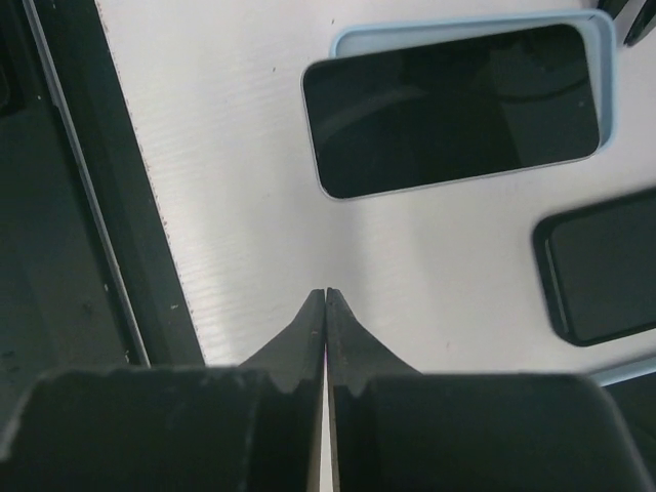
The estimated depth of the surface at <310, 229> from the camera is 219 millimeters.
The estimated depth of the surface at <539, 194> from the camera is 228 millimeters.
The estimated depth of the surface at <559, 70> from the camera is 219 millimeters.
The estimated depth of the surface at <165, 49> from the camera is 210 millimeters.
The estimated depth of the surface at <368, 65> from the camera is 213 millimeters.
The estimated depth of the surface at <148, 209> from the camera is 214 millimeters.
